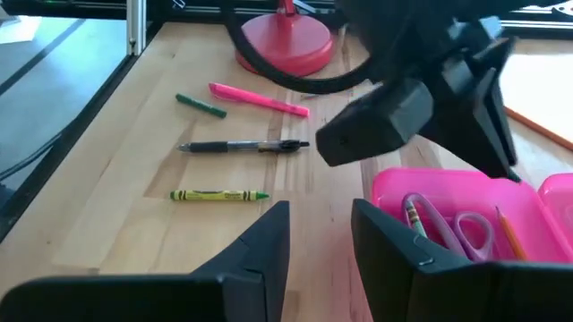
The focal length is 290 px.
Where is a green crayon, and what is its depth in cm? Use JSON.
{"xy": [192, 102], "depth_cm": 35.6}
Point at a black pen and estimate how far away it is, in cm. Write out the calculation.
Location: (285, 146)
Edges: (179, 146), (308, 146)
Size in the image = 308 − 179 = 129 px
Physical size ≈ 13.8 cm
Depth = focal length × physical size ÷ size in the image = 290 × 13.8 ÷ 129 = 31.0 cm
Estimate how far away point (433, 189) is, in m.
0.266
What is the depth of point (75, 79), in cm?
162.0
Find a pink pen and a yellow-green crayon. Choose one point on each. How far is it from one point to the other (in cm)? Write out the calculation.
Pink pen: pixel (224, 92), depth ≈ 36.6 cm
Yellow-green crayon: pixel (180, 195), depth ≈ 27.2 cm
Difference across the image ≈ 12.1 cm
Depth difference = 36.6 − 27.2 = 9.4 cm
Total distance = √(difference across the image² + depth difference²) = √(12.1² + 9.4²) = 15.3 cm
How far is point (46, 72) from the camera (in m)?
1.650
